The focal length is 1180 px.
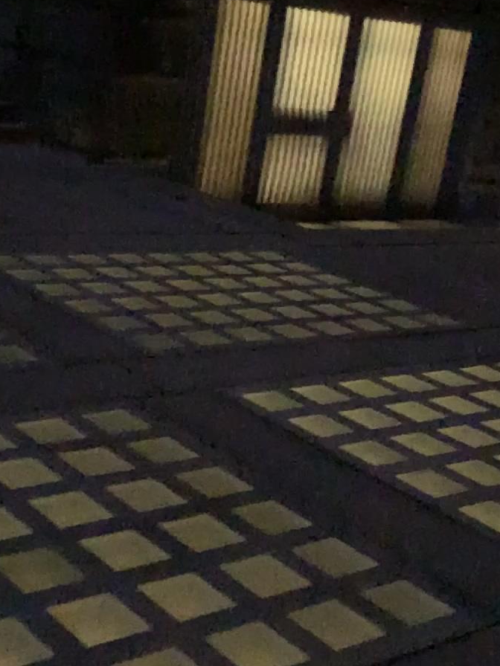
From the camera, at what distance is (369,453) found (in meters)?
4.18

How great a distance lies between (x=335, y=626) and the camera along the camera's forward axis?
115 inches

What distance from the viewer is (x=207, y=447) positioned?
3.97 metres

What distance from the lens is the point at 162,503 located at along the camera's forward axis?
3.48 metres

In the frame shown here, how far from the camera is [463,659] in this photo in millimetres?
2865
